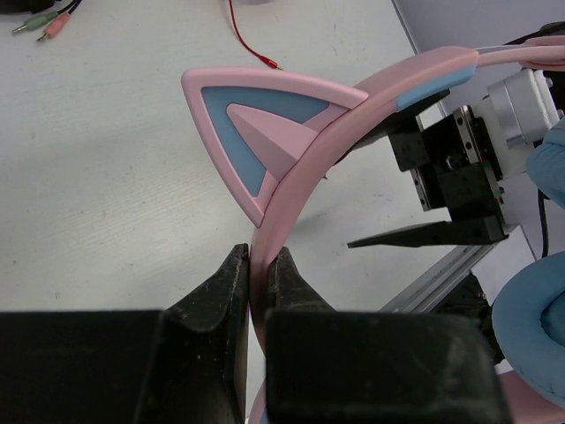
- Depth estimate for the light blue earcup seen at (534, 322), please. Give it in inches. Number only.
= 6
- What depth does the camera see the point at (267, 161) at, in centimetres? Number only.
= 11
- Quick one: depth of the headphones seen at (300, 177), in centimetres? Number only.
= 11
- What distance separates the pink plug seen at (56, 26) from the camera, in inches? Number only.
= 13
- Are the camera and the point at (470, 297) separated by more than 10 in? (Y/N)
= Y
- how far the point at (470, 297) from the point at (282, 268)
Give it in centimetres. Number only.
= 56
